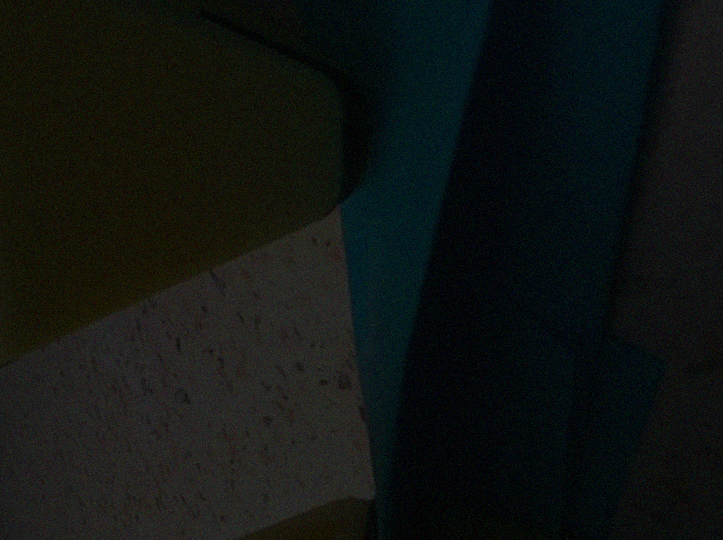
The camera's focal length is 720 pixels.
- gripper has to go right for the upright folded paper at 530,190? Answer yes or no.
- yes
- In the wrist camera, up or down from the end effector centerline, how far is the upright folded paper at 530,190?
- 4.8 centimeters up
